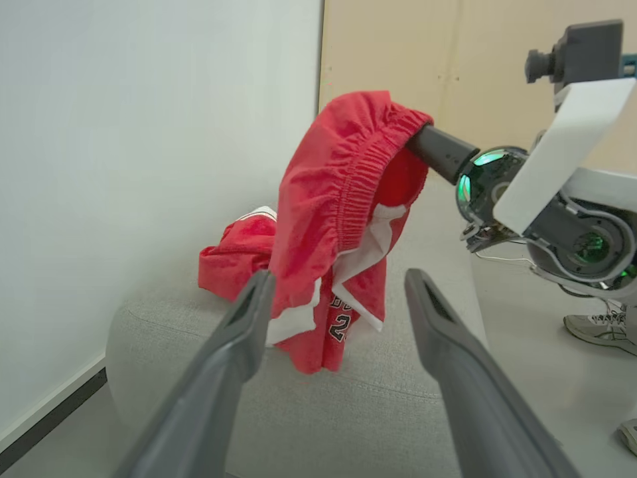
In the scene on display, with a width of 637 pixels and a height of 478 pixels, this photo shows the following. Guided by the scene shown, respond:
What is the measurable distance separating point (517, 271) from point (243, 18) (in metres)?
1.383

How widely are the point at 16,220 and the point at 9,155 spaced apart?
10.1 centimetres

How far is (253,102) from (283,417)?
0.993 metres

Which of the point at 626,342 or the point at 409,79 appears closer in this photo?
the point at 626,342

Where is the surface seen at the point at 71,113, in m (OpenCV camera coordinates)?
(-0.428, -0.219, 0.573)

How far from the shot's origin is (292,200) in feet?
0.639

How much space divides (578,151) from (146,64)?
80.4 cm

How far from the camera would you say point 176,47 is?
759 mm

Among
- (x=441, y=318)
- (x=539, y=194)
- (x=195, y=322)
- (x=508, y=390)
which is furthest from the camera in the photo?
(x=195, y=322)

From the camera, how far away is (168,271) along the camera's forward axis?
0.536 metres

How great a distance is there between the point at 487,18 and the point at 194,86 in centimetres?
118.2

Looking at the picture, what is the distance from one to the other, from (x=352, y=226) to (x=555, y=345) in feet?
3.481

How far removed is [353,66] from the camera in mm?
1459

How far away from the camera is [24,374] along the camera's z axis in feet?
1.833

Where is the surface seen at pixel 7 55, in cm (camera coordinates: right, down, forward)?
(-45.0, -26.7, 46.8)

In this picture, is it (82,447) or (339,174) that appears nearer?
(339,174)

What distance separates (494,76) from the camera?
133.8cm

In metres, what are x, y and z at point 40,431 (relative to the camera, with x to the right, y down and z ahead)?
(-0.529, 0.366, 0.590)

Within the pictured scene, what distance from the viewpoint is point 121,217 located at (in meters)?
0.708

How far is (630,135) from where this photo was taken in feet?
4.209

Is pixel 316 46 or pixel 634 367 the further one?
pixel 316 46

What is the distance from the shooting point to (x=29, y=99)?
1.666 ft

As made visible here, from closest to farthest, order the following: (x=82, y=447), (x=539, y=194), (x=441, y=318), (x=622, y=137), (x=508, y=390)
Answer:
1. (x=508, y=390)
2. (x=441, y=318)
3. (x=539, y=194)
4. (x=82, y=447)
5. (x=622, y=137)
